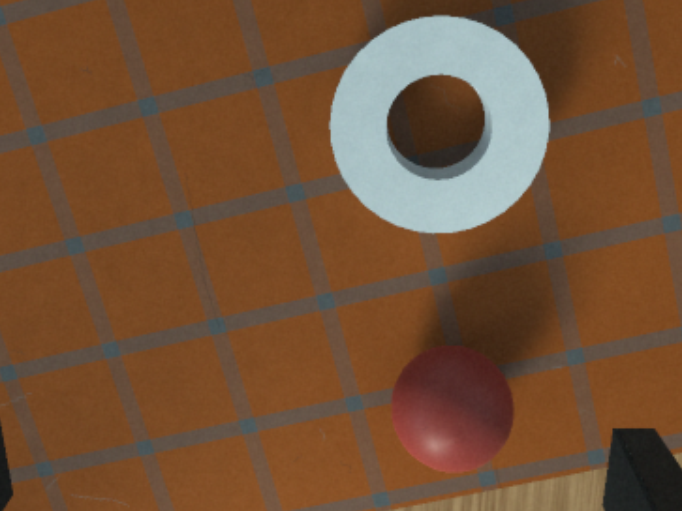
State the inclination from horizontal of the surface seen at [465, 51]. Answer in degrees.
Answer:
Roughly 0 degrees.
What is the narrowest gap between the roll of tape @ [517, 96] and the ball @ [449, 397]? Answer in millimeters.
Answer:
Roughly 39 millimetres.
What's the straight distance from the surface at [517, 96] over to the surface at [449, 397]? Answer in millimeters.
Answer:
Roughly 93 millimetres.
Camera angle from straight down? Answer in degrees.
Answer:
Roughly 18 degrees.
